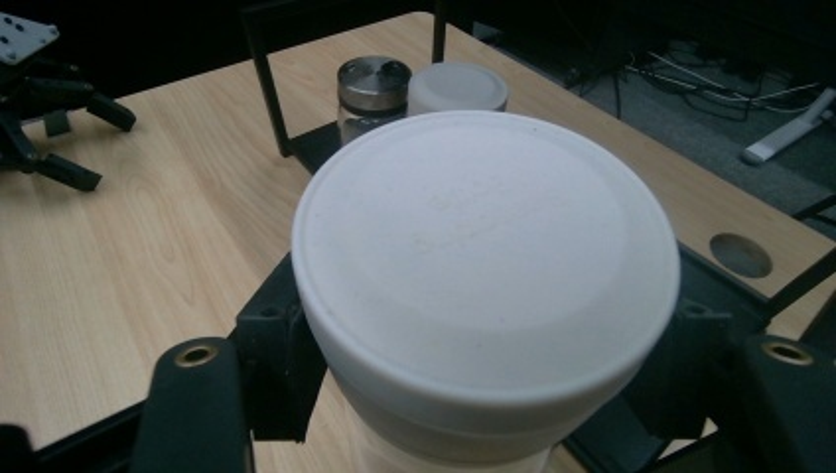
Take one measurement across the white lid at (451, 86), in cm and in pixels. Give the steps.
Physical size ~ 5.5 cm
Edge pixels: (409, 89), (503, 83)
Size in pixels = sqrt((503 - 409)**2 + (89 - 83)**2) = 94 px
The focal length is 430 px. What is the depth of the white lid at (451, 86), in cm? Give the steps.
Depth = focal length * physical size / size in pixels = 430 * 5.5 / 94 = 25.2 cm
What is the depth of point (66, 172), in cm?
36.7
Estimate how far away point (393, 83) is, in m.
0.306
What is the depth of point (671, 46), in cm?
232.8
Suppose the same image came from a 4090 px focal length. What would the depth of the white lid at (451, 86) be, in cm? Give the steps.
Depth = focal length * physical size / size in pixels = 4090 * 5.5 / 94 = 239.3 cm
